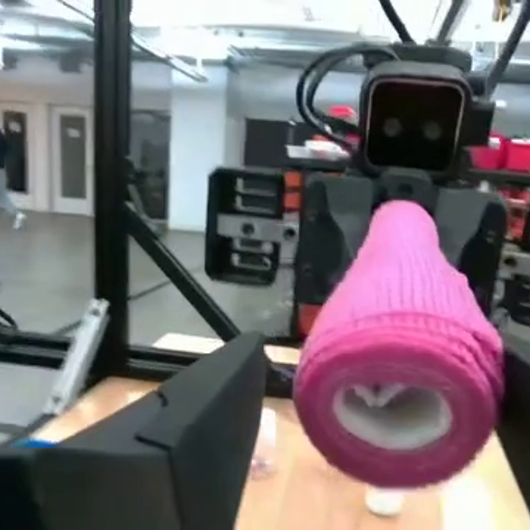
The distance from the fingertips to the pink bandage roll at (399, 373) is 2.9 centimeters.
